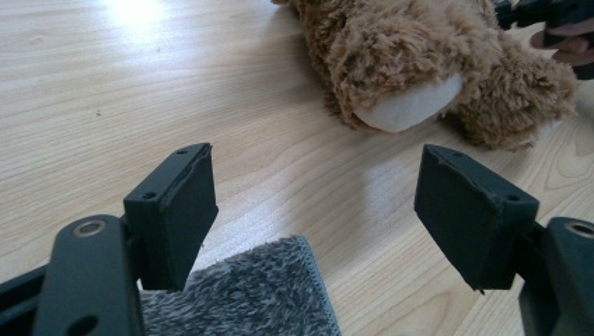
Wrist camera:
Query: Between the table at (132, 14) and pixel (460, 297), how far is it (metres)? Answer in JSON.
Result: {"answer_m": 0.329}
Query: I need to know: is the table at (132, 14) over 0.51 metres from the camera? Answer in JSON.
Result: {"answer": false}
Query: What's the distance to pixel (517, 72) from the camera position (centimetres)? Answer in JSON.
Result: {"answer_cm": 21.1}
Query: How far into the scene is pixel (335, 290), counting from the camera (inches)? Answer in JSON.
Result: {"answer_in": 6.2}
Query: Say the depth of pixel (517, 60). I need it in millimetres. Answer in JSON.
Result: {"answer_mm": 213}
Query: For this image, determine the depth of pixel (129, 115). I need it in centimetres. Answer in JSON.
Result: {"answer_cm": 19.9}
